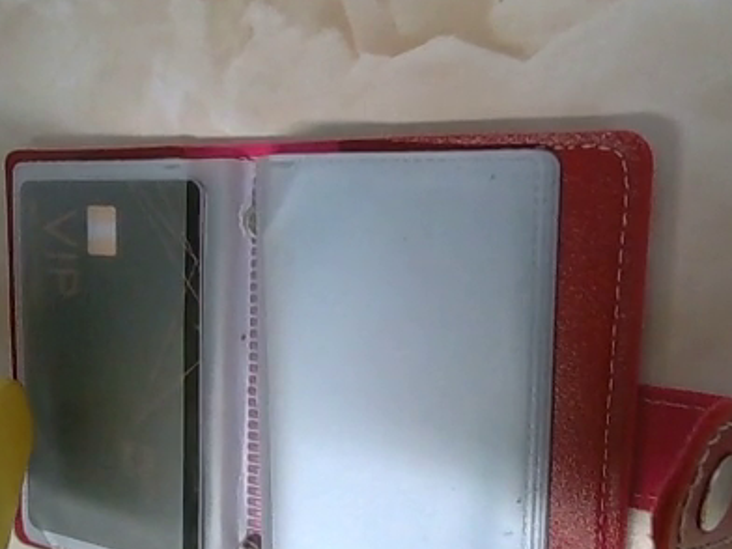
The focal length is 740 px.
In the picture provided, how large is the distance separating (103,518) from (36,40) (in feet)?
0.396

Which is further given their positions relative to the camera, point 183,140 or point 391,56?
point 183,140

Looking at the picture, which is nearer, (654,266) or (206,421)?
(654,266)

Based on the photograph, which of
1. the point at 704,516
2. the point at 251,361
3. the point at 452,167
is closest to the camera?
the point at 704,516

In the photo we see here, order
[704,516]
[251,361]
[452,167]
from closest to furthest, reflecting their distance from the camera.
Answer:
[704,516] → [452,167] → [251,361]

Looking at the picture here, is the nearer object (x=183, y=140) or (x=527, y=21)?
(x=527, y=21)

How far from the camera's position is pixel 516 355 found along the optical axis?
12.3cm

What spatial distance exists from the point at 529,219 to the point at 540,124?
18 mm

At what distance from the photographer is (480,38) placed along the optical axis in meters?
0.134

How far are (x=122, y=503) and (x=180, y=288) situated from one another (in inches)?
2.14

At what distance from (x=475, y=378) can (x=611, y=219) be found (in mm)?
35

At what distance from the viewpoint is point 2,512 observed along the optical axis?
148 millimetres

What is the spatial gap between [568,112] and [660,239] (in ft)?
0.087

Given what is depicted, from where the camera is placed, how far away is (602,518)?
120 millimetres

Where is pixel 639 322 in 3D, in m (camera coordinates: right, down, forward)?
(0.045, 0.008, 0.118)

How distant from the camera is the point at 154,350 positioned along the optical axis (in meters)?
0.163

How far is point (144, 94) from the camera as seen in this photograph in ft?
0.579

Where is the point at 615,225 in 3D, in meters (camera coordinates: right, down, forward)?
(0.040, -0.008, 0.117)

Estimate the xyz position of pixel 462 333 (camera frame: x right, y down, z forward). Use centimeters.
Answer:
(1.7, 1.0, 12.8)

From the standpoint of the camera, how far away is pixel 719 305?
0.373 feet

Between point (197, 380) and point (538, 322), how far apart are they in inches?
2.99

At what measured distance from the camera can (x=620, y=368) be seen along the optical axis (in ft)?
0.387

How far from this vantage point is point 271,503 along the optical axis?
15.4 cm
